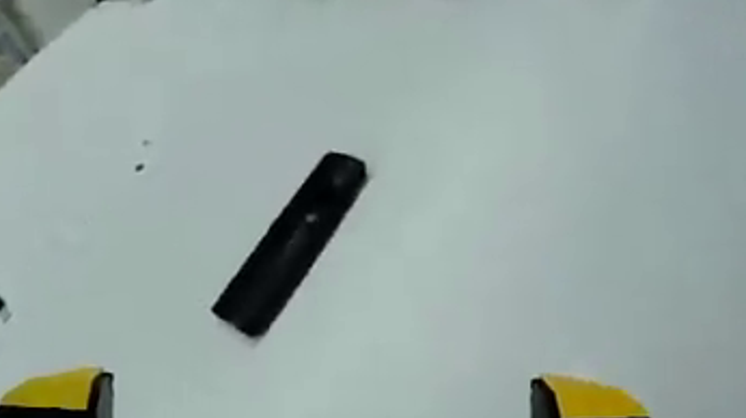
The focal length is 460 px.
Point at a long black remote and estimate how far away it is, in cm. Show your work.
Pixel: (300, 231)
Endpoints: (272, 226), (316, 257)
Size in pixels = sqrt((316 - 272)**2 + (257 - 226)**2) = 54 px
Physical size ~ 3.9 cm
Depth = focal length * physical size / size in pixels = 460 * 3.9 / 54 = 33.2 cm
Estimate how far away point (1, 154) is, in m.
0.551
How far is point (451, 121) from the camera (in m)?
0.356
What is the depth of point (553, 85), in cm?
35.3
